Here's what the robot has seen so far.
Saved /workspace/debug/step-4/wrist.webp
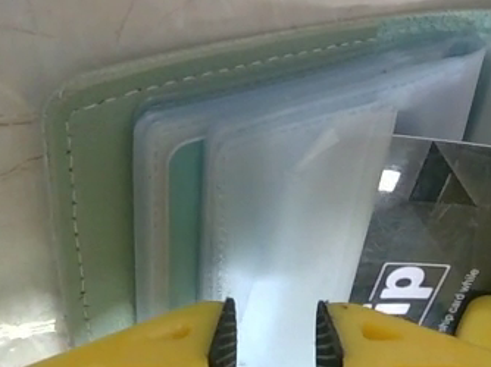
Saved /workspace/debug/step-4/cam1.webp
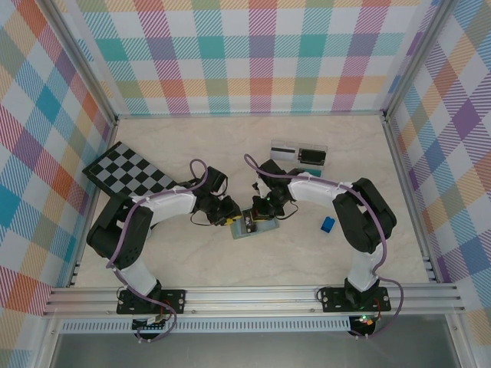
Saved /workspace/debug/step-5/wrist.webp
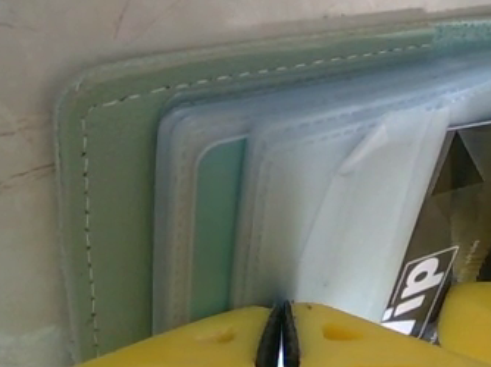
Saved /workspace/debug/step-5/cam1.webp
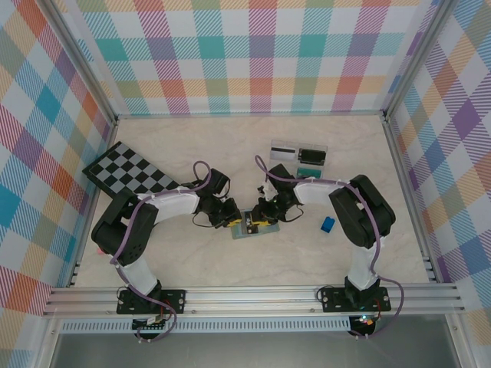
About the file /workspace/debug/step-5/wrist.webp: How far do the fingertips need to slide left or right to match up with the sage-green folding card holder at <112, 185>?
21 mm to the left
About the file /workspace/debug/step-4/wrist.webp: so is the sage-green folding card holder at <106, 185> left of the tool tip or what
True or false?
True
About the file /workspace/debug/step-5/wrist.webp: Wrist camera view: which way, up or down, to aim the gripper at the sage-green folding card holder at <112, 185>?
Up
